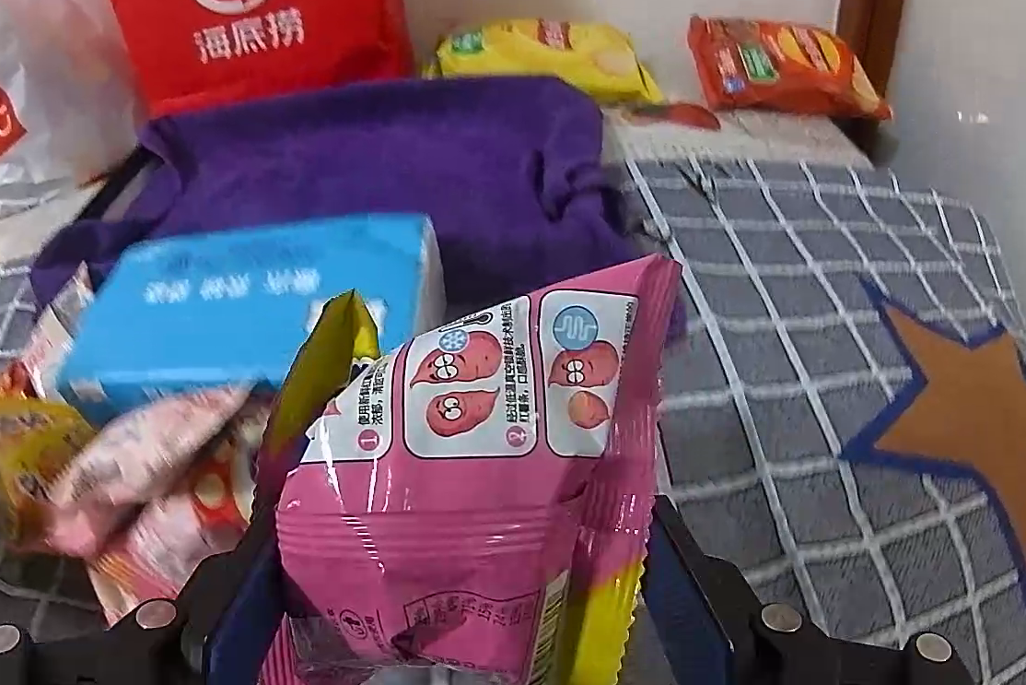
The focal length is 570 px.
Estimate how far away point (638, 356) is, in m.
0.095
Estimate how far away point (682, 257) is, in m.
0.274
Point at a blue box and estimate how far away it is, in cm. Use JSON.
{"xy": [189, 312], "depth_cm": 19.9}
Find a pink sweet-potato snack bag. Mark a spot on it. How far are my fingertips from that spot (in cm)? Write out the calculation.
Where the fingertips would meet: pixel (474, 511), depth ≈ 12.9 cm
Pink sweet-potato snack bag: pixel (465, 508), depth ≈ 8.3 cm
Forward = object depth − fingertip depth = 8.3 − 12.9 = -4.6 cm
Right of the fingertips ≈ -0.2 cm
Down from the fingertips ≈ -1.4 cm
Total distance = √(forward² + right² + down²) = √((-4.6)² + (-0.2)² + (-1.4)²) = 4.8 cm
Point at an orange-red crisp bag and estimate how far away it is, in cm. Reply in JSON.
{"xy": [752, 63], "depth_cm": 39.9}
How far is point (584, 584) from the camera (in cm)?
8.9
